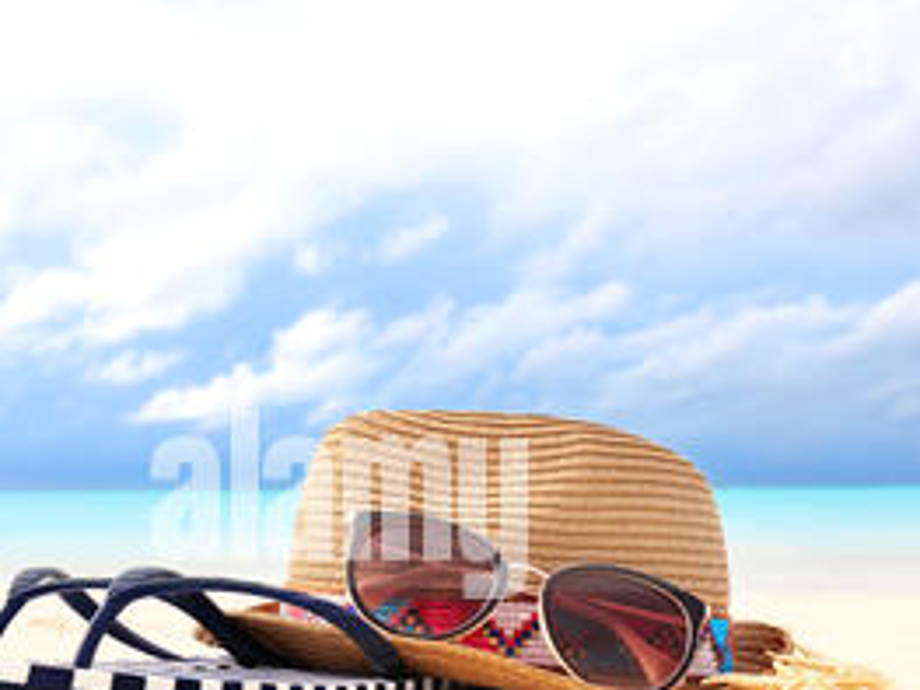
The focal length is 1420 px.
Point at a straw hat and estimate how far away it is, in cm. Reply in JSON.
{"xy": [526, 523], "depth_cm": 55.8}
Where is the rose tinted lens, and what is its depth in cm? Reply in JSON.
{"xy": [617, 628], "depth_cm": 53.4}
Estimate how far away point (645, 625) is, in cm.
53.4
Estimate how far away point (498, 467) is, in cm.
57.1
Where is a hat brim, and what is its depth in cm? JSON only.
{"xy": [522, 677], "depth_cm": 52.2}
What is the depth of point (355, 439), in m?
0.589
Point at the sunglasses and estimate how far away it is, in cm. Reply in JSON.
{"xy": [568, 604], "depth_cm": 53.0}
